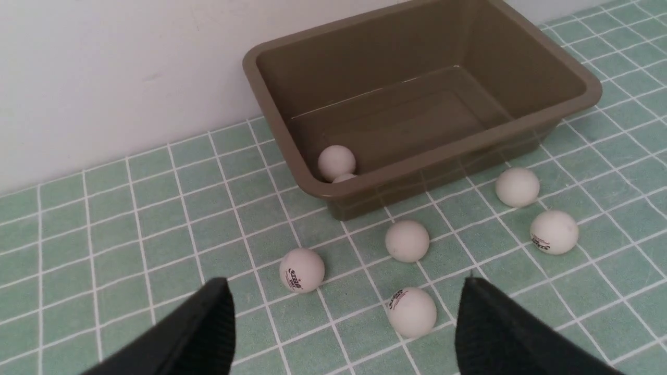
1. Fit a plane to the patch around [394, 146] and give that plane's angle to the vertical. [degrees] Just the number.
89
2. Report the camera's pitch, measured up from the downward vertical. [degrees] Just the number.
39
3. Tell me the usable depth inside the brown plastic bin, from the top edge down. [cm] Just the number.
9
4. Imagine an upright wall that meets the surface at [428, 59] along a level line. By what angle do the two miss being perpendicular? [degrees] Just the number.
84
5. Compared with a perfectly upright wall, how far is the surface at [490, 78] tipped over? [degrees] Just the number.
12
